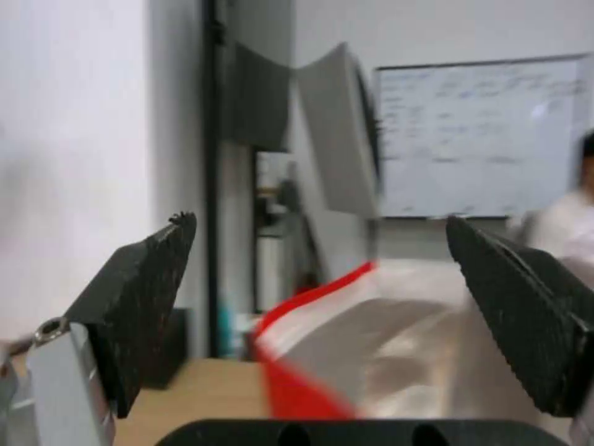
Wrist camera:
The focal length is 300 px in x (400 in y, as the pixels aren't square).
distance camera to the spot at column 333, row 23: 2.77 metres
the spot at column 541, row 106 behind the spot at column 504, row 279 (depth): 2.44 metres
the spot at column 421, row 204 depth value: 2.69 metres
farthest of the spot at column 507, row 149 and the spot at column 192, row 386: the spot at column 507, row 149
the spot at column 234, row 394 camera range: 0.63 metres
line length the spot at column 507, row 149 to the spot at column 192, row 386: 2.91 metres
